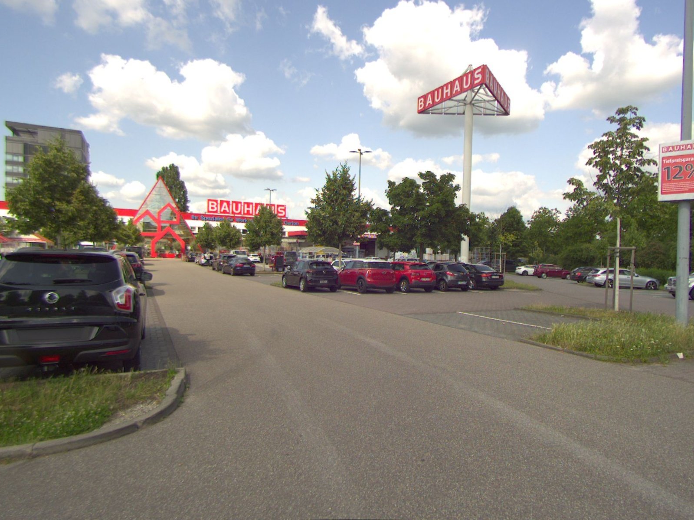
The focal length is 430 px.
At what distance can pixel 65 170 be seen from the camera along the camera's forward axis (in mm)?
18599

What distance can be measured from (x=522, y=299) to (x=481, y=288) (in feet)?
17.9

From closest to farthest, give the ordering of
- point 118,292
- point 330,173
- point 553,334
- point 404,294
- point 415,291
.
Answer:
point 118,292 < point 553,334 < point 404,294 < point 415,291 < point 330,173

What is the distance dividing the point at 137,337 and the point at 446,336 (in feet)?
18.8

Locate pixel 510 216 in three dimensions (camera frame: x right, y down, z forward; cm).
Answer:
(2609, -660, 6730)

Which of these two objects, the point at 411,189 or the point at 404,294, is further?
the point at 411,189

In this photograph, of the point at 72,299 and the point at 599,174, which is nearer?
the point at 72,299

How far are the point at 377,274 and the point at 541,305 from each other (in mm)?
7678

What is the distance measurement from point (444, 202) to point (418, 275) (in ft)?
21.5

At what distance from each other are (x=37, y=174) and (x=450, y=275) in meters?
18.7

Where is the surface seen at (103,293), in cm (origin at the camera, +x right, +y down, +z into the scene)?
(-290, 38, 516)

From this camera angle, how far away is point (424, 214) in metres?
24.8

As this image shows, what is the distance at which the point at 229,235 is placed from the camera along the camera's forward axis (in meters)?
55.2

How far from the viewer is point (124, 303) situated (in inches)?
210

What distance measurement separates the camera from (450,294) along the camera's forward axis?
18.4 m

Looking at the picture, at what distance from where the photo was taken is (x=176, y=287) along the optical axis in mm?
18603

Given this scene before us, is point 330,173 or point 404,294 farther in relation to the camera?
point 330,173

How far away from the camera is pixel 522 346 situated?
7348mm

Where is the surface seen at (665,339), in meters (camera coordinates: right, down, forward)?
(5.76, 1.38, 7.57)

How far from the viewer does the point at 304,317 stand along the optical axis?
400 inches

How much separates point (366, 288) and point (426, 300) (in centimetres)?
535

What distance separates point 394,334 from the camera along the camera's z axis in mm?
8202

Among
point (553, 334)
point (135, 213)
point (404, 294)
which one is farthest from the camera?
point (135, 213)
